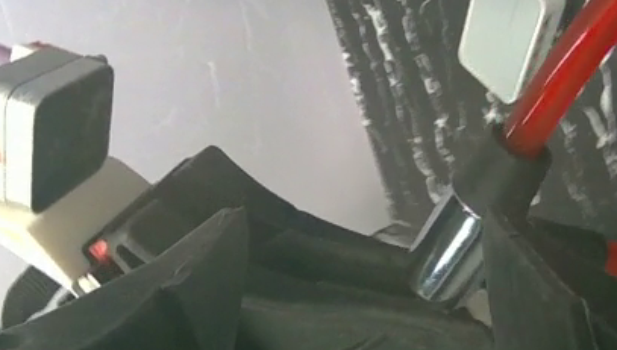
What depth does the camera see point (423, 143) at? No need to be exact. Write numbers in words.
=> seventy centimetres
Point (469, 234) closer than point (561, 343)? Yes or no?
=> no
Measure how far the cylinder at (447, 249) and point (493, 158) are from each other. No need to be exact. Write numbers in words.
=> three centimetres
